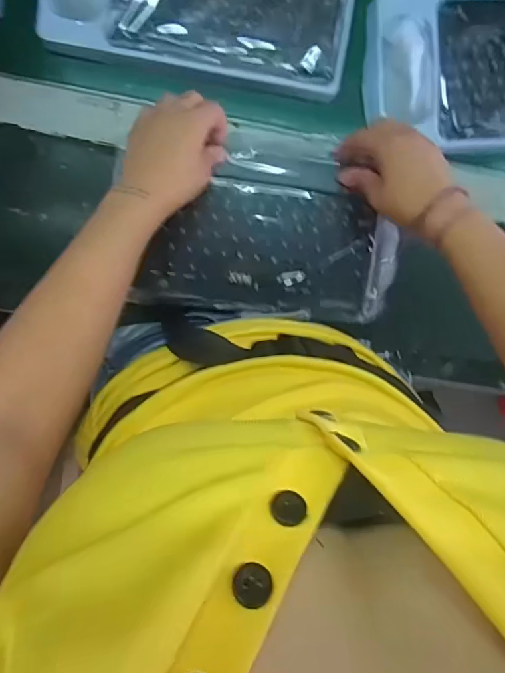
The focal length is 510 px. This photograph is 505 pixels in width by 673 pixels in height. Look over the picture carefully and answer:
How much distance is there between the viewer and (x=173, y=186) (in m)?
0.408

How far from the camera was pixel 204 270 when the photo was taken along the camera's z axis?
1.667ft

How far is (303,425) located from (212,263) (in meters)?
0.327

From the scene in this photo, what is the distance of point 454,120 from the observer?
0.568 m

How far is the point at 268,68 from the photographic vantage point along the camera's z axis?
540 mm

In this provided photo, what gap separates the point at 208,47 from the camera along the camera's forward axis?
53.1 cm

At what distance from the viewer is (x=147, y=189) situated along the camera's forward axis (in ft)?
1.303

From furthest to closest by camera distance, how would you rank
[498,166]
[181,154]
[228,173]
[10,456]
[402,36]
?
1. [498,166]
2. [402,36]
3. [228,173]
4. [181,154]
5. [10,456]

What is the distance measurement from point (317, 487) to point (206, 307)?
35.9 centimetres

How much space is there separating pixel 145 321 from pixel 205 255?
0.117 metres

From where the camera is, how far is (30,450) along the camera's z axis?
29.0cm

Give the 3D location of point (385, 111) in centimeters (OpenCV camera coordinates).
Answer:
(14.7, -25.0, 55.6)

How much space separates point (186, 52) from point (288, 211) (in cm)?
21.1

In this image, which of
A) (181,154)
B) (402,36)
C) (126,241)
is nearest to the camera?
(126,241)

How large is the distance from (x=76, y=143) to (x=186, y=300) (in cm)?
23.1

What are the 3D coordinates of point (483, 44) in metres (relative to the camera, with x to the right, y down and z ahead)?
(0.257, -0.327, 0.557)

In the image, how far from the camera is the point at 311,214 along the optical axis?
50.6 centimetres

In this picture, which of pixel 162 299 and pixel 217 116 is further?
pixel 162 299

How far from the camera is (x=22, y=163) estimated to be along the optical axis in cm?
55.4

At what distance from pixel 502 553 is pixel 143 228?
12.49 inches

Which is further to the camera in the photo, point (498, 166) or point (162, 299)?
point (498, 166)

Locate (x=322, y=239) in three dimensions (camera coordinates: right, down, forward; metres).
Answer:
(0.070, -0.099, 0.512)
